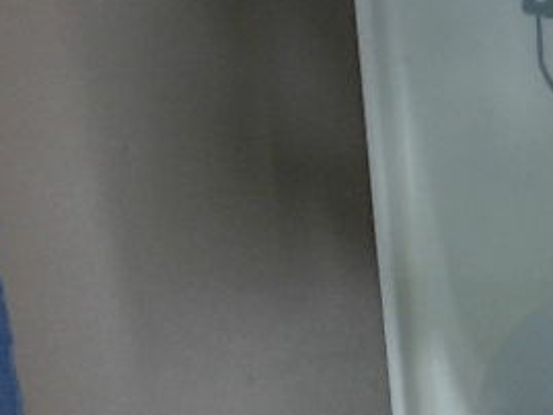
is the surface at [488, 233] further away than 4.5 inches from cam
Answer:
yes
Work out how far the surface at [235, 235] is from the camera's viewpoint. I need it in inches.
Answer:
9 inches
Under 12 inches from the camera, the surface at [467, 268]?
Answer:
yes
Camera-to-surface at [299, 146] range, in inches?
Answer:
8 inches
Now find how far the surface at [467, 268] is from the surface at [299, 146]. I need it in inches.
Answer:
2 inches
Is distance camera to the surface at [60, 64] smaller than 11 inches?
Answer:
yes
